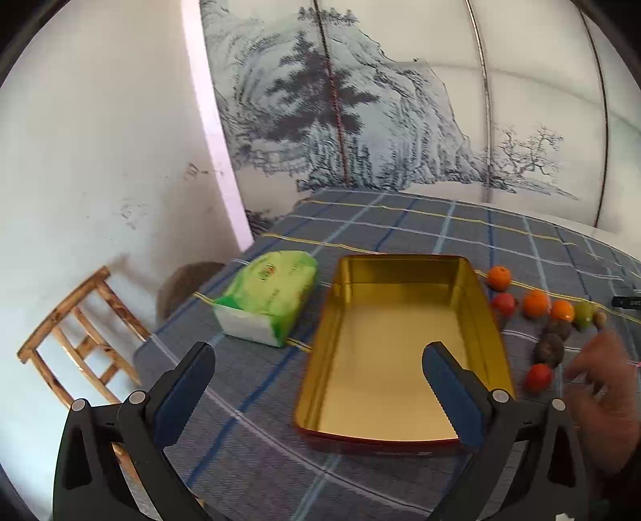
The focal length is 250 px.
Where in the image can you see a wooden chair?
(80, 341)

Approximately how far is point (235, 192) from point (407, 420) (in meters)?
1.077

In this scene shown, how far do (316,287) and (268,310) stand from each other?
11.5 centimetres

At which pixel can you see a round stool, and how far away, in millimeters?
[188, 281], 844 millimeters

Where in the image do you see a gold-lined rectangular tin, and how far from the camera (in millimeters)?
(401, 353), 253 millimeters

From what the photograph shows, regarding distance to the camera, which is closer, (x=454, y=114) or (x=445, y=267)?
(x=445, y=267)

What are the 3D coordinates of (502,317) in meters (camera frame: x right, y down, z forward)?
(0.221, 0.054, 0.234)

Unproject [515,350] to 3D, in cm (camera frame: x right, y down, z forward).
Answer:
(23.2, 9.2, 21.4)

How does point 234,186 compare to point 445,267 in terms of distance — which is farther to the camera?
point 234,186

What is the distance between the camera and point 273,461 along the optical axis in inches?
6.80

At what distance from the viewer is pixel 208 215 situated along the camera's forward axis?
3.247 ft

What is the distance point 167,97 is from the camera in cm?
64.4

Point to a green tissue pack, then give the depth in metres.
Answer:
(273, 295), 0.295 metres

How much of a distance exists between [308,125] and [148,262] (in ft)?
2.498

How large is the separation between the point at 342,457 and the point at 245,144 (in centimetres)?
101.5

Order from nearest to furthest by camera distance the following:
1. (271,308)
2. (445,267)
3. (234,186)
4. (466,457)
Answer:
(466,457) < (271,308) < (445,267) < (234,186)

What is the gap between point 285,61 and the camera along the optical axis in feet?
1.997

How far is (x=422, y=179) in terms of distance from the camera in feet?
2.389

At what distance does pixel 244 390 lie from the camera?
0.241 meters

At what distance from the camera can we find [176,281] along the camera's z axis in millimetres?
812

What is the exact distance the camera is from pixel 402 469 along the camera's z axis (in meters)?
0.150
